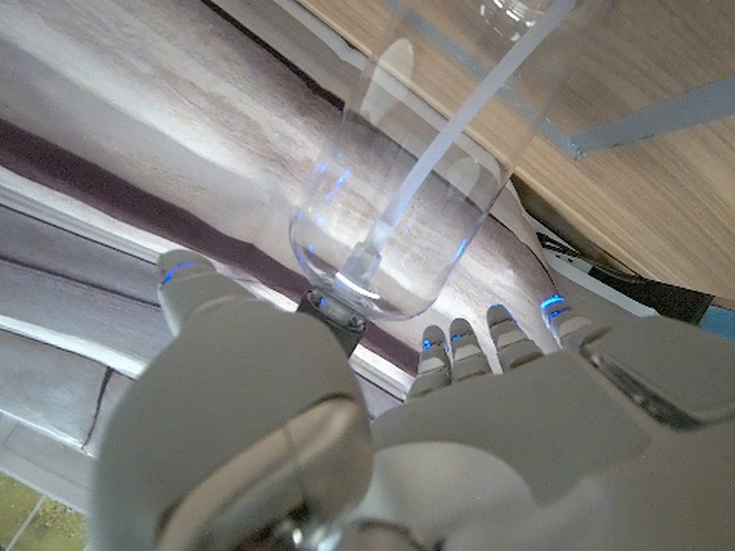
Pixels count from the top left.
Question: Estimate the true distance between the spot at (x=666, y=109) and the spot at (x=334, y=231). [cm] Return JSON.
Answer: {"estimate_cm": 16.6}

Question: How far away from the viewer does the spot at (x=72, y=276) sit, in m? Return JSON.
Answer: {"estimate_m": 0.379}

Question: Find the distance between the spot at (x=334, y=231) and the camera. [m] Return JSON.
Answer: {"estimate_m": 0.129}

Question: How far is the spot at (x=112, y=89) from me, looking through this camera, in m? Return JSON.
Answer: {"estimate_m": 0.317}

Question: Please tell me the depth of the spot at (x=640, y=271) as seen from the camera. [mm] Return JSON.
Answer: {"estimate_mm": 368}

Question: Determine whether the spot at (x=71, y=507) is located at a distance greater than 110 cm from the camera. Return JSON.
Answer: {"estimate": false}

